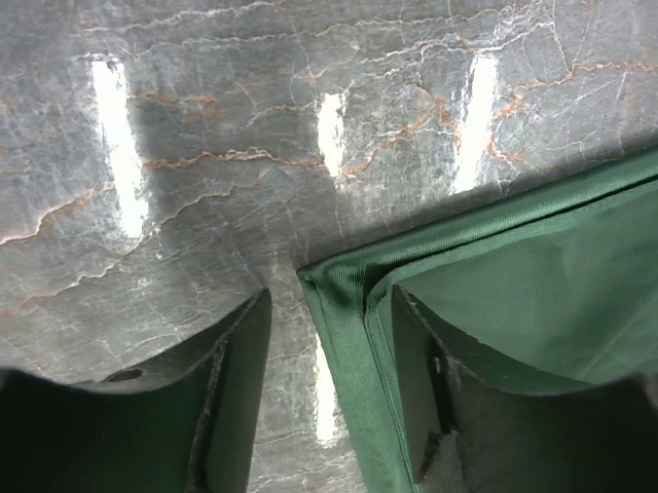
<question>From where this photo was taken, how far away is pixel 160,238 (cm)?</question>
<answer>About 13.0 cm from the camera.</answer>
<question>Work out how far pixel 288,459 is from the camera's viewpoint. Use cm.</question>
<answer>I'd say 20.0 cm.</answer>
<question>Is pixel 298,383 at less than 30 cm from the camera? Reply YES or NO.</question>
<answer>YES</answer>
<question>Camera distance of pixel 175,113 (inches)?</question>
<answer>About 4.5 in from the camera.</answer>
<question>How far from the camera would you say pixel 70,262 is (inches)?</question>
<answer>Around 5.0 in.</answer>
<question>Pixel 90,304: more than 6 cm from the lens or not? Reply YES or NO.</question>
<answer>YES</answer>
